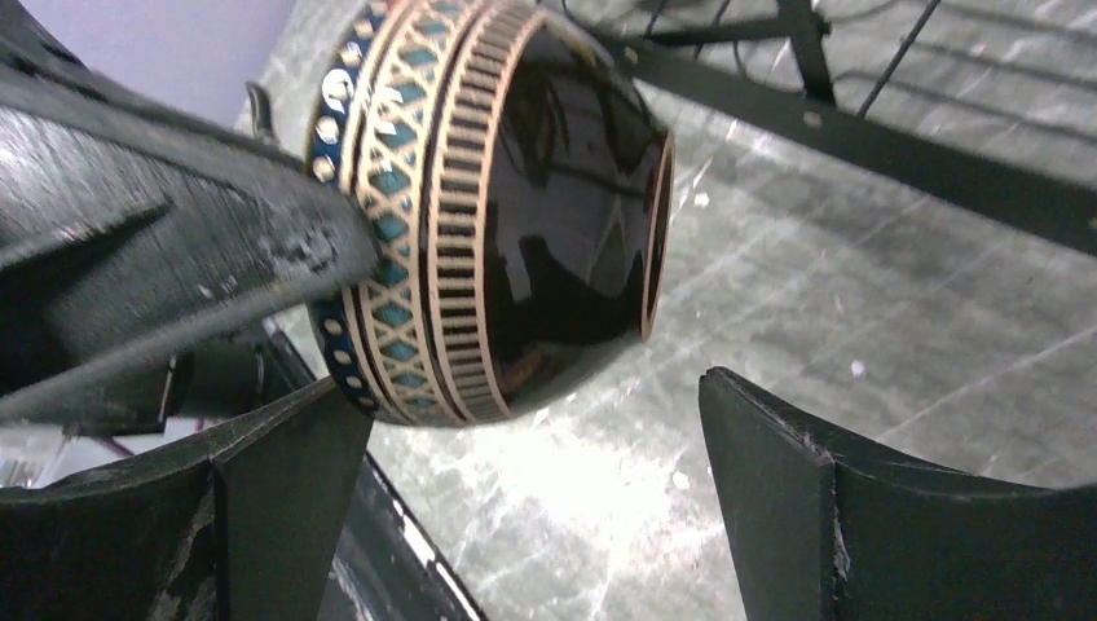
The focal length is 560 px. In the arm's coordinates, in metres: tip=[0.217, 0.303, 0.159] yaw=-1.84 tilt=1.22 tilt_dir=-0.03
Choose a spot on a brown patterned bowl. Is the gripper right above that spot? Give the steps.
Brown patterned bowl: at (493, 141)
Going straight down, the gripper lands at: (536, 378)
Offset right in the image ~ 0.030 m, ignoring height (the point only appears left of the landing spot because of the viewpoint)
Offset up in the image ~ 0.031 m
Image right, in the arm's axes = (cos(yaw), sin(yaw)) = (cos(-1.84), sin(-1.84)) = (-0.266, -0.964)
Image up, in the arm's axes = (-sin(yaw), cos(yaw)) = (0.964, -0.266)
Move = offset right * image right + offset up * image up = 0.030 * (-0.266, -0.964) + 0.031 * (0.964, -0.266) = (0.022, -0.037) m
Goal = tip + move = (0.217, 0.303) + (0.022, -0.037) = (0.239, 0.266) m
Length of the move = sqrt(0.022**2 + (-0.037)**2) = 0.043 m
Lined up (within 0.02 m)? 0.043 >= 0.02, so no
